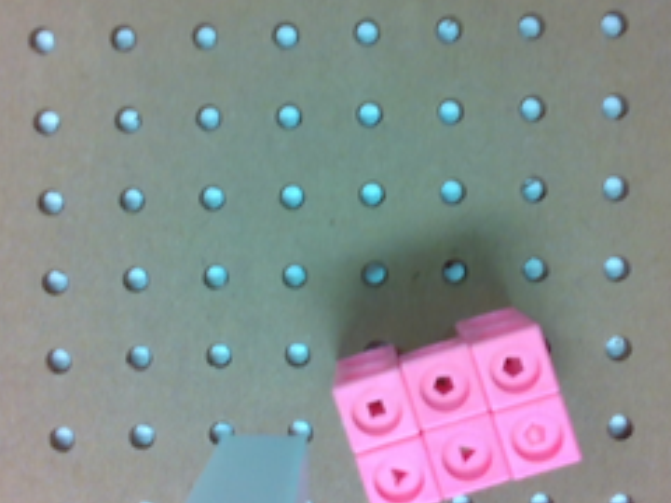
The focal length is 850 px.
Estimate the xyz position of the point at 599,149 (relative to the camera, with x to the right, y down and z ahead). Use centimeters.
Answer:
(8.2, -3.2, 26.5)

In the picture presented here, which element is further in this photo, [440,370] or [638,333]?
[638,333]

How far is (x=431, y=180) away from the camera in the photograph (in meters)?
0.268

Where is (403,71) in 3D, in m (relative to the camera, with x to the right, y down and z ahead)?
(0.021, -0.056, 0.266)

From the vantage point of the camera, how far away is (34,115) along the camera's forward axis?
0.272 metres

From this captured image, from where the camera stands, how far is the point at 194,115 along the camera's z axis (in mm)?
269

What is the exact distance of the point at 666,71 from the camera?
0.865 ft

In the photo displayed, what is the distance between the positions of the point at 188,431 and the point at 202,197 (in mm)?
75

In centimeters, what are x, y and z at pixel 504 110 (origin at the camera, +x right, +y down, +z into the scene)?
(5.3, -4.4, 26.6)

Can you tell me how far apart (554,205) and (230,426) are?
12.4 centimetres

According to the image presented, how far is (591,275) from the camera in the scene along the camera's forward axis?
0.879 ft

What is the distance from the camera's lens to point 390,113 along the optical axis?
10.50 inches

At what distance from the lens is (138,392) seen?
0.905 feet

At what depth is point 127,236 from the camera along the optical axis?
0.272 metres

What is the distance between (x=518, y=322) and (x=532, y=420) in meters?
0.027

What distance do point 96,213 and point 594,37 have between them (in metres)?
0.164

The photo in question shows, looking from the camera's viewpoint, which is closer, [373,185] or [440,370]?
[440,370]

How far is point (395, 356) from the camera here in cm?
25.1

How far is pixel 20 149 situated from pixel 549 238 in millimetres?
168

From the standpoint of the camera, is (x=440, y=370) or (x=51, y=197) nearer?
(x=440, y=370)

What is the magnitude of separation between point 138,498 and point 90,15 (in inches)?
6.04
